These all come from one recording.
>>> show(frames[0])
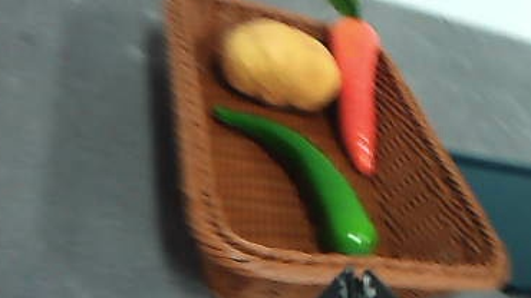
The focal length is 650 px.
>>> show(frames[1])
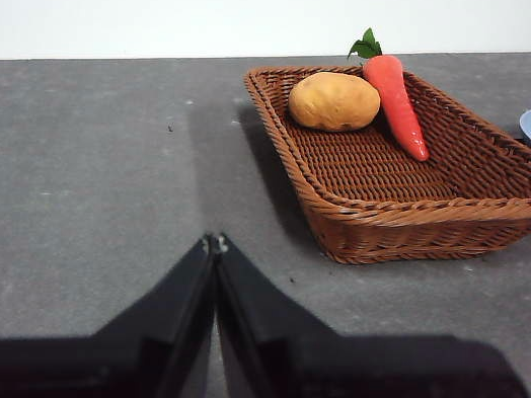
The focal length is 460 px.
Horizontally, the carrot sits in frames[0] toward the right.
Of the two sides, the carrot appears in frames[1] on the right.
